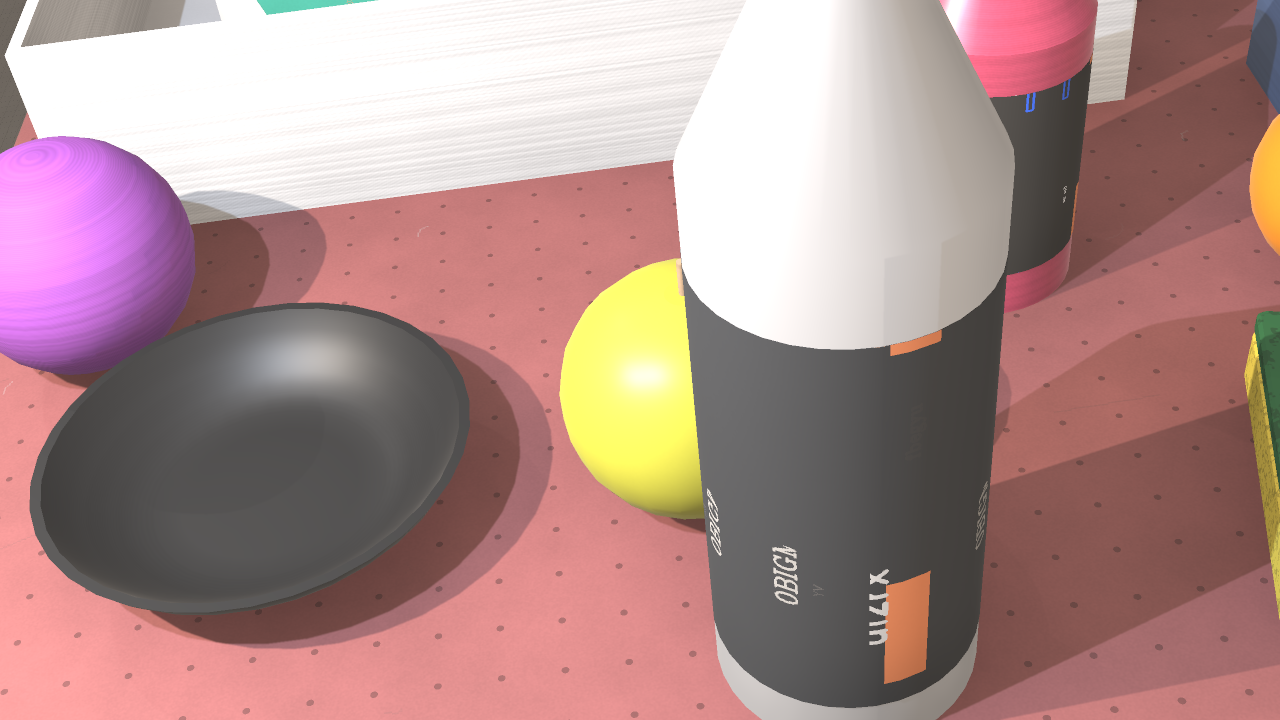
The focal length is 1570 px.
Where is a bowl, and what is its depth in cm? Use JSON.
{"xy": [250, 458], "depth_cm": 46.3}
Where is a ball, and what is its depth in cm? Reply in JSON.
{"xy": [87, 255], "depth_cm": 45.8}
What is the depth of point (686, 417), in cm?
39.1
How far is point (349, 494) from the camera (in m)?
0.448
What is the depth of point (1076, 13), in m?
0.432
